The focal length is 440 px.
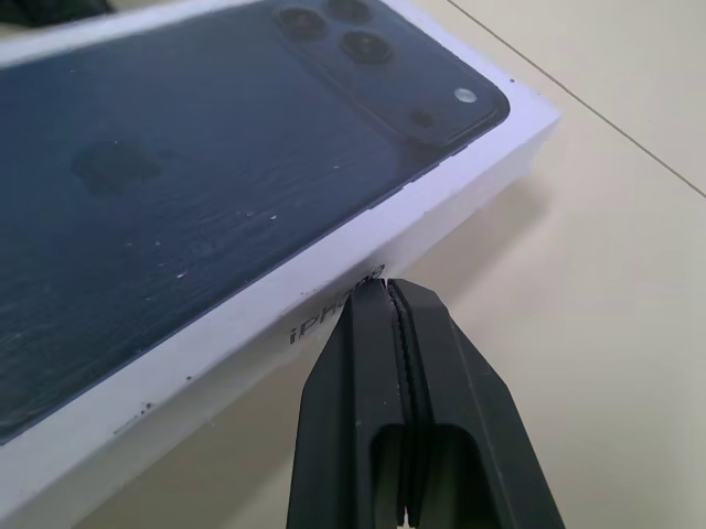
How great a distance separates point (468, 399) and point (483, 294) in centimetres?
10.0

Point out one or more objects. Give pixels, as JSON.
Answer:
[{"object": "side walls", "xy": [331, 320]}]

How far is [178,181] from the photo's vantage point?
3.65 inches

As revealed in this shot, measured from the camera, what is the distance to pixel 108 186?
90 millimetres

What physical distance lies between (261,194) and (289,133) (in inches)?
0.78

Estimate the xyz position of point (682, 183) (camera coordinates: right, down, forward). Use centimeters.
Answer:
(16.6, -4.0, 21.4)

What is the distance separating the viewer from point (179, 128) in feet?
0.33

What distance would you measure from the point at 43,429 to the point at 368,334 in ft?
0.17

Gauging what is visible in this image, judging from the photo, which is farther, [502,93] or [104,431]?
[502,93]

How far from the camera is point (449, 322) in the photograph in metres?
0.07

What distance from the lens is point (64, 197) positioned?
0.09 m

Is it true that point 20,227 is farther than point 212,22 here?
No

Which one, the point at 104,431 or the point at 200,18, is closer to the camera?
the point at 104,431

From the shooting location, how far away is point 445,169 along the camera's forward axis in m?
0.11

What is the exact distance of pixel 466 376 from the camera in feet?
0.21

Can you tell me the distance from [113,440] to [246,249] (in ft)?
0.13

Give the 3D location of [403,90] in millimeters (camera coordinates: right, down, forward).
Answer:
(15, -48, 120)

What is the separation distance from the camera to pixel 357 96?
4.54 inches
